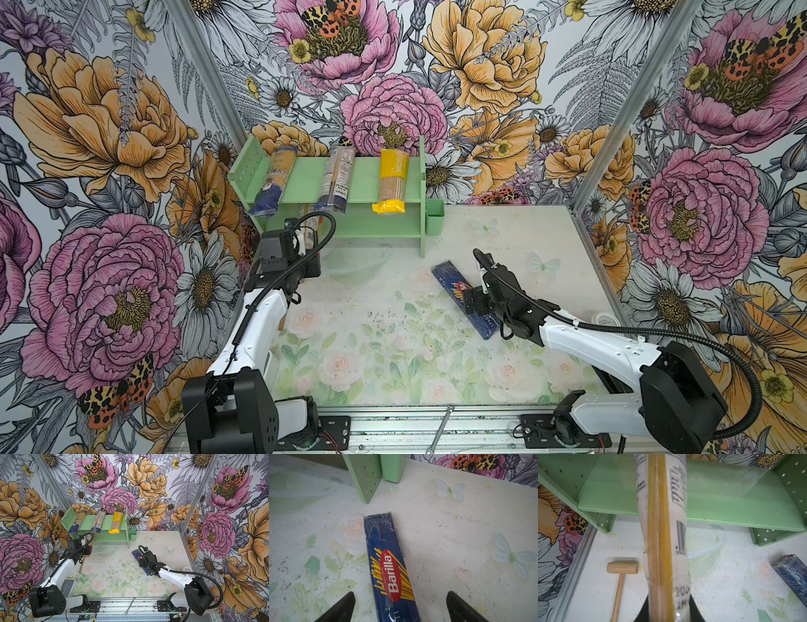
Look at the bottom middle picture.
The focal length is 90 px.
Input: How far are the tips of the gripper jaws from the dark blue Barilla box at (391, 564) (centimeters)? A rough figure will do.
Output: 8
